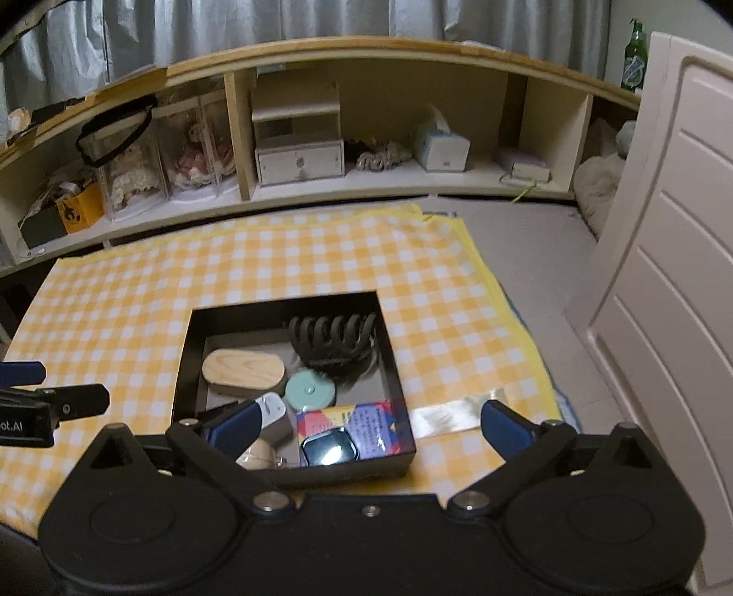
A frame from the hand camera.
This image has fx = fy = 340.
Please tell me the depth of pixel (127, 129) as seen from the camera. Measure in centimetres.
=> 48.6 cm
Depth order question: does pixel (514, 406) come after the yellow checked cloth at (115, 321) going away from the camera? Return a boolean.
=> False
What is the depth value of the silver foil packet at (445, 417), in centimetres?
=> 32.0 cm
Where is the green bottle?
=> It is standing on top of the curved wooden shelf, at the far right.
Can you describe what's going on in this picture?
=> A robot gripper is held over a checked cloth with an open black tray of small assorted items on it, in front of a curved shelf and grey curtains.
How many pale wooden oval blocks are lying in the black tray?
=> Just one.
